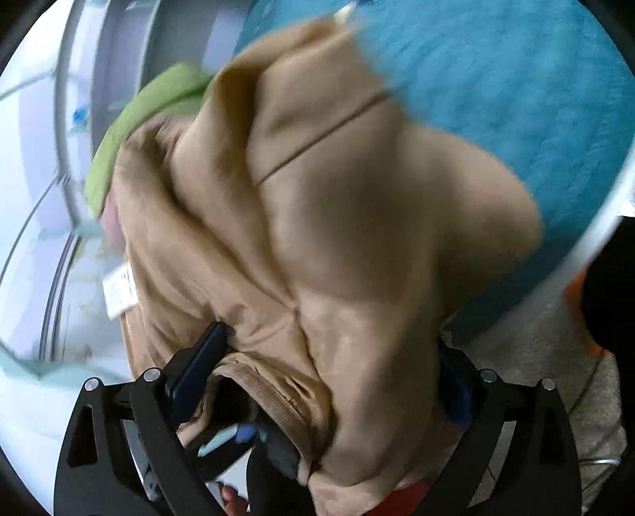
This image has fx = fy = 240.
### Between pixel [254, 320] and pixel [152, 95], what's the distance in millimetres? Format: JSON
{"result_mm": 821}

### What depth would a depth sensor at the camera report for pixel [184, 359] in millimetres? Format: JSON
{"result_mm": 79}

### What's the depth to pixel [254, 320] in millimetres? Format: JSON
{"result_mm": 95}

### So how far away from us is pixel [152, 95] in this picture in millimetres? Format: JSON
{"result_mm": 493}

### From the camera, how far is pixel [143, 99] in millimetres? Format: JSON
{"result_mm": 498}

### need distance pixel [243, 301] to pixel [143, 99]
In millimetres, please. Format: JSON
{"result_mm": 844}

